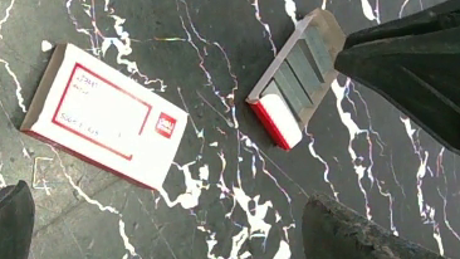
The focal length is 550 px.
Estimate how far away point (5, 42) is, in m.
0.212
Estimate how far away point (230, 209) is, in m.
0.291
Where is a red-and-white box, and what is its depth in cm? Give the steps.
Position in the image: (97, 115)
Endpoints: (88, 160), (127, 76)
Size in pixels = √((127 − 88)² + (160 − 76)²) = 93 px
Real size ≈ 3.9 cm
Distance from the camera = focal length × real size ÷ size in pixels = 550 × 3.9 ÷ 93 = 23.1 cm
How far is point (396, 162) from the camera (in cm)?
38.8
